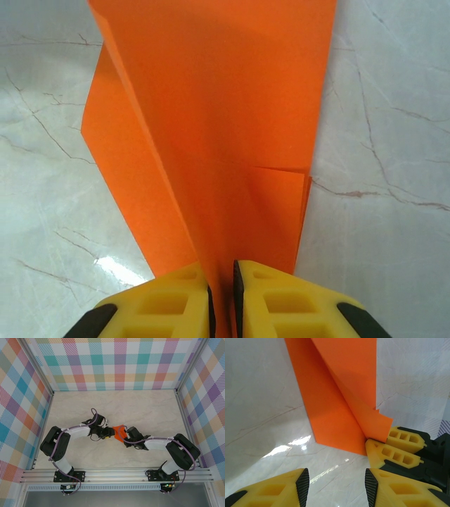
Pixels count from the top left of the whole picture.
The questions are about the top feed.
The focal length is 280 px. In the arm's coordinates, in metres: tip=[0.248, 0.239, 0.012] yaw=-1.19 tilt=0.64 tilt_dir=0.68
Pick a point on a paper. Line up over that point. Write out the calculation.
Paper: pixel (232, 119)
Where the gripper would land: (226, 274)
Error right in the image ≈ 0.003 m
Error up in the image ≈ 0.054 m
Image right, in the arm's axes = (cos(yaw), sin(yaw)) = (cos(-1.19), sin(-1.19)) = (0.372, -0.928)
Image up, in the arm's axes = (-sin(yaw), cos(yaw)) = (0.928, 0.372)
Move = error right × image right + error up × image up = 0.003 × (0.372, -0.928) + 0.054 × (0.928, 0.372) = (0.051, 0.017) m
New position = tip + move = (0.248, 0.239) + (0.051, 0.017) = (0.299, 0.256) m
Length of the move = √(0.051² + 0.017²) = 0.054 m
Lined up to begin with (within 0.02 m)? 0.054 ≥ 0.02, so no
